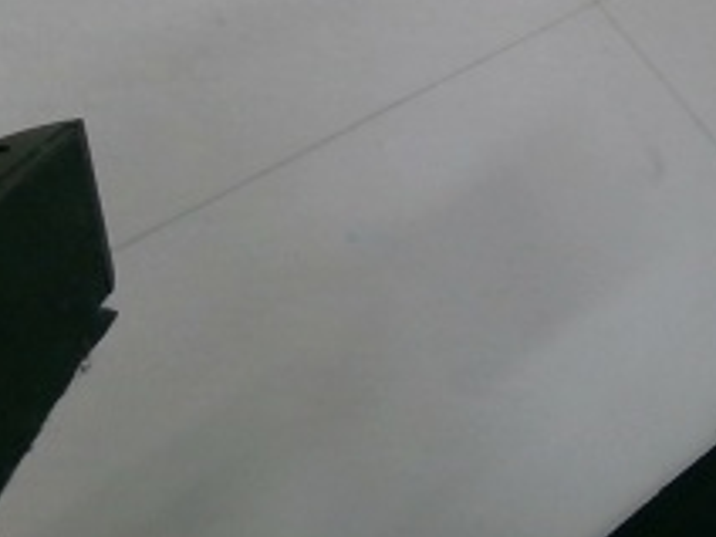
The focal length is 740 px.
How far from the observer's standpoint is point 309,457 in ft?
0.504

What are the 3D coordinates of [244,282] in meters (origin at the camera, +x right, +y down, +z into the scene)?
(-0.024, 0.003, 0.164)

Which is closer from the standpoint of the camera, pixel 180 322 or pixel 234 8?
pixel 180 322

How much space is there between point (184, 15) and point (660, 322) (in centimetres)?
13.9

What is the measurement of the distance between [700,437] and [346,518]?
8.0 centimetres

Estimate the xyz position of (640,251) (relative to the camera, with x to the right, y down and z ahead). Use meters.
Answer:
(0.069, -0.004, 0.173)

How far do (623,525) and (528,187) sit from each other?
0.079 meters

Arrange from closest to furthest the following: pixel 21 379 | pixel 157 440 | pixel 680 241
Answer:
pixel 21 379 < pixel 157 440 < pixel 680 241

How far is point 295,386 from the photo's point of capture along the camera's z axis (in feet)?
0.517

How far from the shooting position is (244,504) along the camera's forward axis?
0.150 m

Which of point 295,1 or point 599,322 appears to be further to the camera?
point 295,1

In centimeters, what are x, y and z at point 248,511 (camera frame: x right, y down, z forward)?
(-2.1, 4.7, 15.0)

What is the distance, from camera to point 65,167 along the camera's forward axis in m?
0.083

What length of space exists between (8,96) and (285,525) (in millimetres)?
115

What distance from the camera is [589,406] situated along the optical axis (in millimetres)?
160

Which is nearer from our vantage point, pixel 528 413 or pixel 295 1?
pixel 528 413

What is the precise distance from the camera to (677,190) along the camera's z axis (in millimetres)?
179

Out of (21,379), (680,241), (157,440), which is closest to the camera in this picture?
(21,379)

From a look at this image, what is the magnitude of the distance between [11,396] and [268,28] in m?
0.132

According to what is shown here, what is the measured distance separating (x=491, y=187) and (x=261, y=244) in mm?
56

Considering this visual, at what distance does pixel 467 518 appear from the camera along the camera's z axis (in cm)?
15.2

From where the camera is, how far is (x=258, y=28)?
7.29 inches

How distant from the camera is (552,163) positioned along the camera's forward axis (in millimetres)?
179
